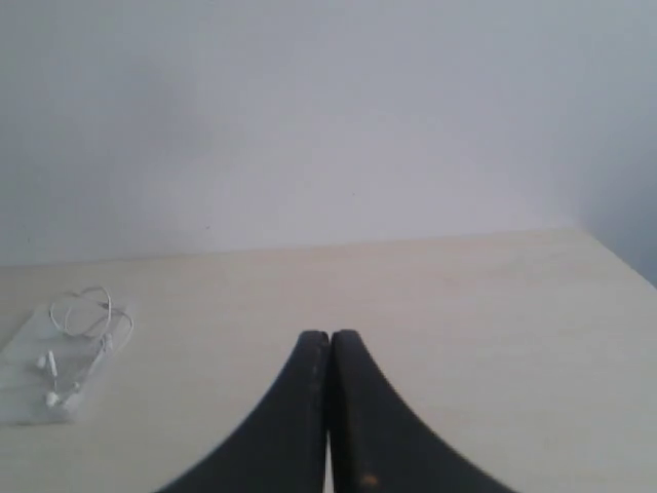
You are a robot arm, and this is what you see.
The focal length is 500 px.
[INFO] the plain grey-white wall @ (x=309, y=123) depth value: 25.1 in.
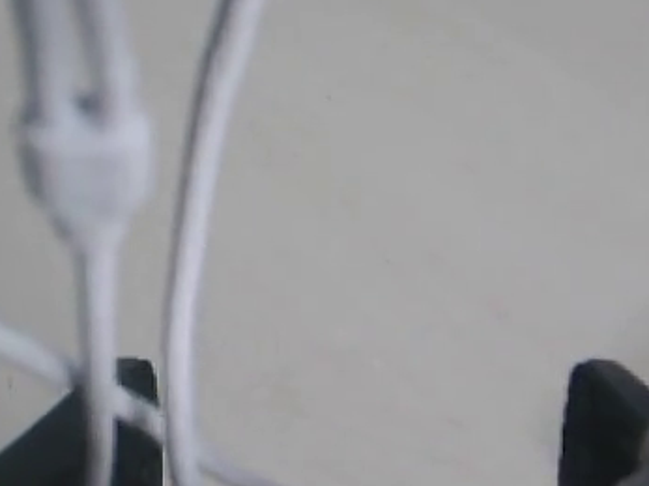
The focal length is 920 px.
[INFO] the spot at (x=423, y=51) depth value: 21.1 in.
